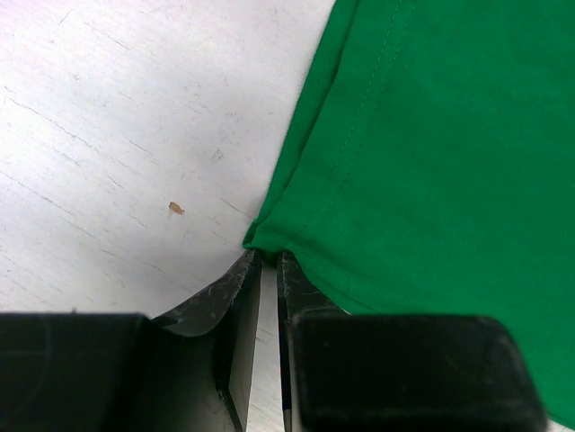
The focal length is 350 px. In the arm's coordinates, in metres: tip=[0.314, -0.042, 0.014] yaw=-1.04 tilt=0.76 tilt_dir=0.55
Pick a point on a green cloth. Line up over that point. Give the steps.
Green cloth: pixel (422, 193)
Going straight down, the gripper lands at: (268, 257)
Gap right in the image ≈ 0.064 m
Gap up in the image ≈ 0.028 m
Image right, in the arm's axes = (cos(yaw), sin(yaw)) = (cos(-1.04), sin(-1.04)) = (0.506, -0.862)
Image up, in the arm's axes = (-sin(yaw), cos(yaw)) = (0.862, 0.506)
Move = gap right × image right + gap up × image up = 0.064 × (0.506, -0.862) + 0.028 × (0.862, 0.506) = (0.057, -0.041) m
Goal = tip + move = (0.314, -0.042) + (0.057, -0.041) = (0.371, -0.083) m
Length of the move = √(0.057² + (-0.041)²) = 0.070 m
Already lined up (within 0.02 m)? 0.070 ≥ 0.02, so no
